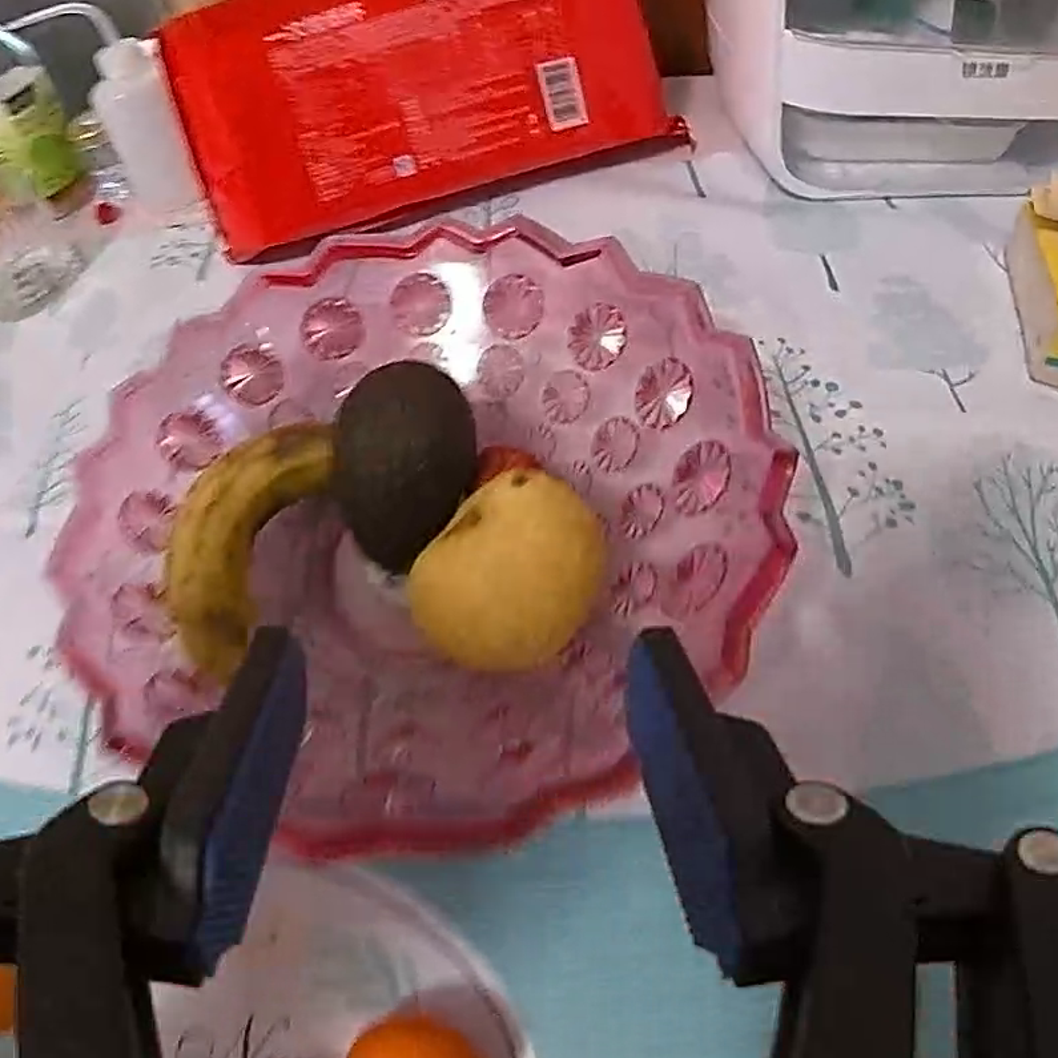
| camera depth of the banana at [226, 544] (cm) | 29.5 |
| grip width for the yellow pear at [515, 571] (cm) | 7.2 |
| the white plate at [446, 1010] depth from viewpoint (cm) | 22.6 |
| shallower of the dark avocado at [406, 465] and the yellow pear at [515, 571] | yellow pear |
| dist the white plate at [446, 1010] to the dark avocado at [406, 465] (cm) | 19.9 |
